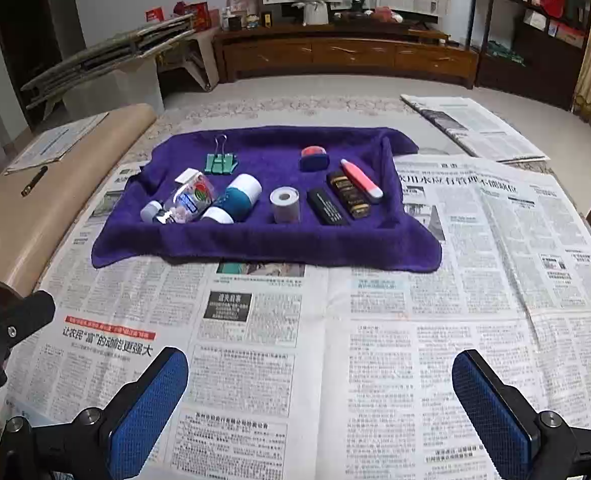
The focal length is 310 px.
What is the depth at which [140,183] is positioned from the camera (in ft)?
1.230

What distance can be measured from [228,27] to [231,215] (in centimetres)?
212.1

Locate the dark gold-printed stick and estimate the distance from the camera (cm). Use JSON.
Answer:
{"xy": [347, 194], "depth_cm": 34.6}

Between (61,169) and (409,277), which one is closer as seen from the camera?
(409,277)

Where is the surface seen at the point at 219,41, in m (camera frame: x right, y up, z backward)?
(-0.547, 1.383, -1.806)

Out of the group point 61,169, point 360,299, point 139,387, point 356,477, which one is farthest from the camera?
point 61,169

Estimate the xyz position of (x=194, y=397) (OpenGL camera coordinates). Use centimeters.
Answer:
(-8.3, -12.4, -21.6)

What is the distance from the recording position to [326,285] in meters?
0.280

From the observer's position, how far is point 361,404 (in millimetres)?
204

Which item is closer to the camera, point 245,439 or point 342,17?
point 245,439

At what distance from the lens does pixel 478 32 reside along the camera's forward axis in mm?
1742

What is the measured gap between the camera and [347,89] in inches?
68.72

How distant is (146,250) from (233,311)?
137mm

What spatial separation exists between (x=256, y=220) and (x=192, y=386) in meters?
0.188

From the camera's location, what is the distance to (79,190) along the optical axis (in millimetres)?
415

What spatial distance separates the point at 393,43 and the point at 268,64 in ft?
2.794

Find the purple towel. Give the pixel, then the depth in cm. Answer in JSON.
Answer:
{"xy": [264, 235], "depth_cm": 28.8}

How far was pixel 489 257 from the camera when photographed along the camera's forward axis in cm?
28.5

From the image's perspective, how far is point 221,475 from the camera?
173 millimetres
